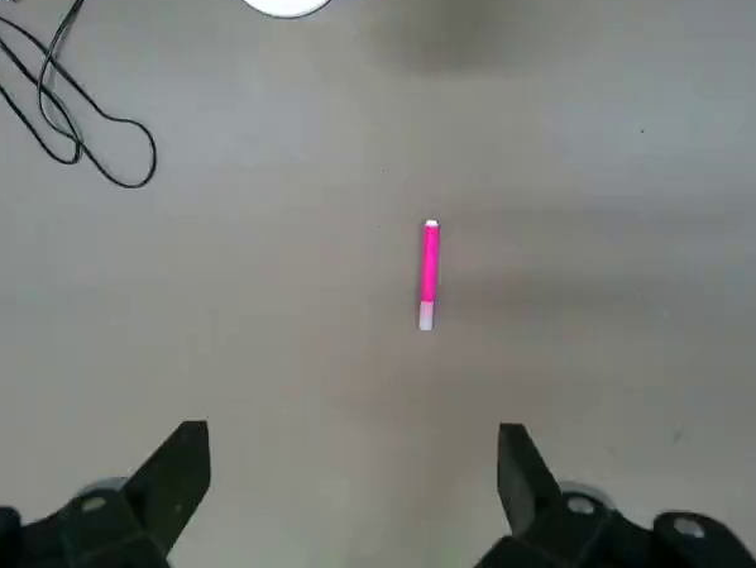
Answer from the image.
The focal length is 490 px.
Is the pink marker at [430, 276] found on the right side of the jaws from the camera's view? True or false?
true
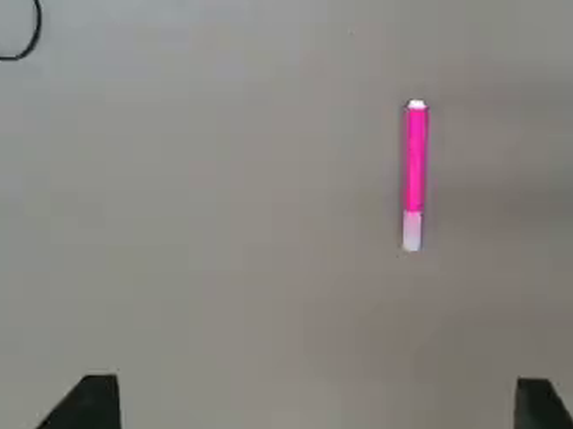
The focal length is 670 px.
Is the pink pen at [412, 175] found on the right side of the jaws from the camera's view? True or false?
true
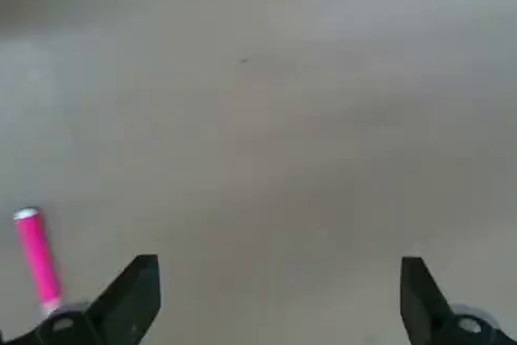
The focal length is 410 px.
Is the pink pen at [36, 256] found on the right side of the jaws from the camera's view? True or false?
false
